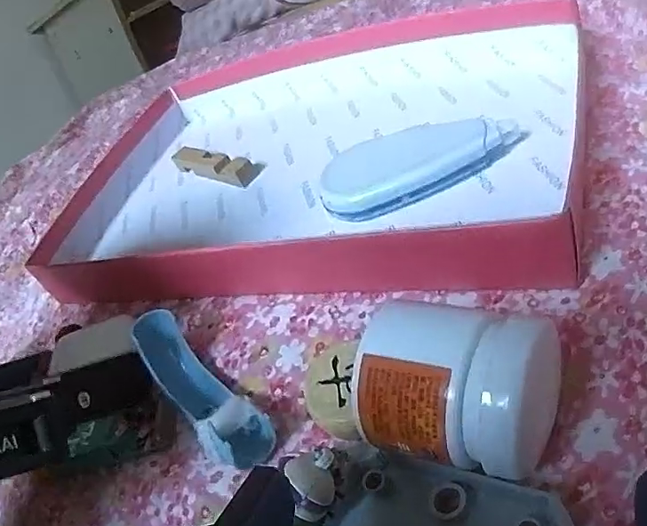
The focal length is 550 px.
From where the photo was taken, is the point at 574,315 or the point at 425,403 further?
the point at 574,315

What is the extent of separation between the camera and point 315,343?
0.621ft

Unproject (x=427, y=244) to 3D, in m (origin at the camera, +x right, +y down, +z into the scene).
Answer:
(0.031, -0.006, 0.161)

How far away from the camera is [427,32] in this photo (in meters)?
0.287

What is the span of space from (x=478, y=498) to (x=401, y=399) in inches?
1.35

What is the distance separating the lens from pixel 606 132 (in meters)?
0.203

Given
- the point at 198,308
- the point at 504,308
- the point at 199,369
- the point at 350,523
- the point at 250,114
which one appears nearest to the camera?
the point at 350,523

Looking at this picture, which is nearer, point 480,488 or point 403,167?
point 480,488

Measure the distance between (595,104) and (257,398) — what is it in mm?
190

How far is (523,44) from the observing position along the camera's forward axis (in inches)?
10.41

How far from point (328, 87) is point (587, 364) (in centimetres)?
24.5

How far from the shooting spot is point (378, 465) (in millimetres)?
145

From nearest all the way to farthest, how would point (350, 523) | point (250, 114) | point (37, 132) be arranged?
point (350, 523)
point (250, 114)
point (37, 132)

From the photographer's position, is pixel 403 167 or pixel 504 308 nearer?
pixel 504 308

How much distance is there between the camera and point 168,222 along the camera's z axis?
0.295m

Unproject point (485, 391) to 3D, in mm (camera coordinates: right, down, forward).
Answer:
(34, 27, 110)

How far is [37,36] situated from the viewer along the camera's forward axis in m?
1.502

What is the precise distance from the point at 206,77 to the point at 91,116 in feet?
1.146

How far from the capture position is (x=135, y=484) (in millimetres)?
186

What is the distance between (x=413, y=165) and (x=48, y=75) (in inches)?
69.14

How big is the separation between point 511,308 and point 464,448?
0.062m

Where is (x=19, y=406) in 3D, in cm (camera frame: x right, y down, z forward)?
(-9.2, 3.7, 13.9)

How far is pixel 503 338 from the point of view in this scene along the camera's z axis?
11.5 cm
